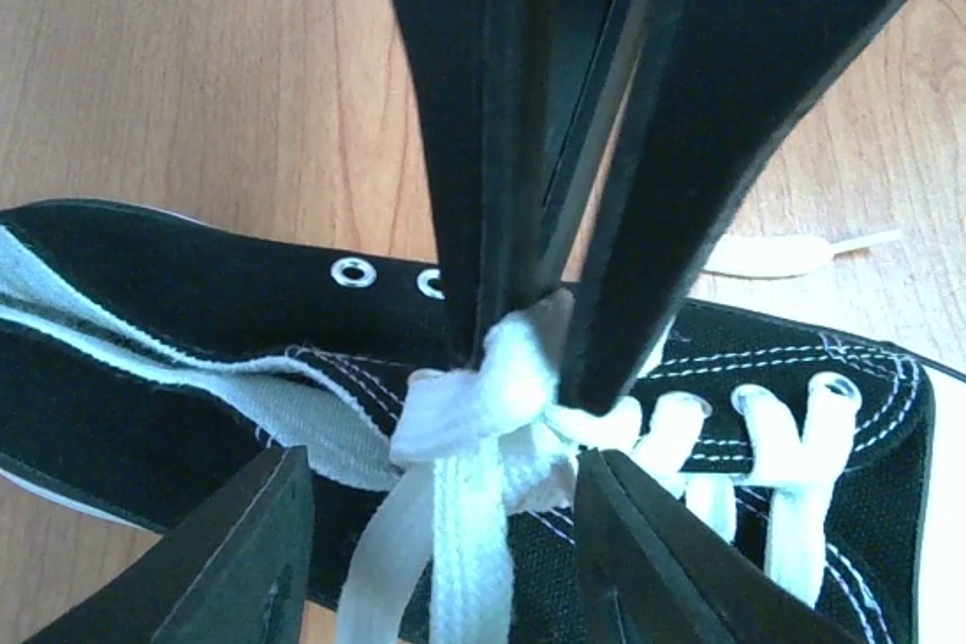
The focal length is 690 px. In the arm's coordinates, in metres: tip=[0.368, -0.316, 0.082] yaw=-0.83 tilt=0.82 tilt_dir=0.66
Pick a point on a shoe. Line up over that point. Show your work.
Shoe: at (113, 354)
Spot straight below the gripper: (445, 492)
Offset right in the image ≈ -0.056 m
Offset up in the image ≈ 0.023 m
Image right, in the arm's axes = (cos(yaw), sin(yaw)) = (cos(-0.83), sin(-0.83)) = (0.675, -0.738)
Image up, in the arm's axes = (-sin(yaw), cos(yaw)) = (0.738, 0.675)
Move = offset right × image right + offset up × image up = -0.056 × (0.675, -0.738) + 0.023 × (0.738, 0.675) = (-0.021, 0.057) m
Target = tip + move = (0.368, -0.316) + (-0.021, 0.057) = (0.347, -0.259) m
Distance to move = √((-0.021)² + 0.057²) = 0.061 m
Lined up before the move (within 0.02 m)? 0.061 ≥ 0.02, so no
